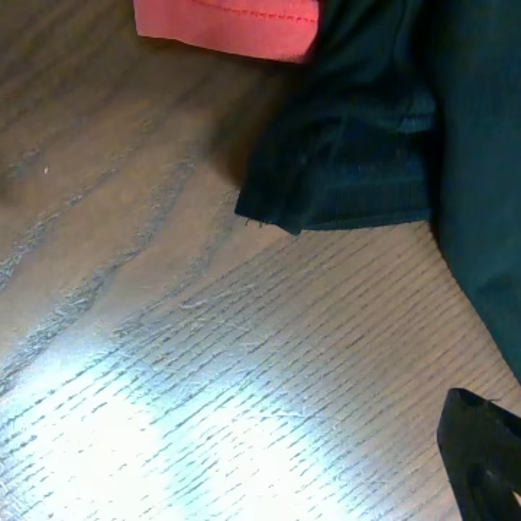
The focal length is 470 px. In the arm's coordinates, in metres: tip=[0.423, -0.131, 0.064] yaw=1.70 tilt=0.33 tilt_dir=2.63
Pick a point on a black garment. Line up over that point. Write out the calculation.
Black garment: at (511, 145)
Where the gripper would land: (162, 321)
Gap right in the picture ≈ 0.112 m
Gap up in the picture ≈ 0.061 m
Picture right, in the arm's axes = (cos(yaw), sin(yaw)) = (cos(1.70), sin(1.70)) = (-0.129, 0.992)
Picture up, in the arm's axes = (-sin(yaw), cos(yaw)) = (-0.992, -0.129)
Move = gap right × picture right + gap up × picture up = 0.112 × (-0.129, 0.992) + 0.061 × (-0.992, -0.129) = (-0.075, 0.103) m
New position = tip + move = (0.423, -0.131) + (-0.075, 0.103) = (0.348, -0.028) m
Length of the move = √((-0.075)² + 0.103²) = 0.127 m
Lined up before the move (within 0.02 m)? 0.127 ≥ 0.02, so no
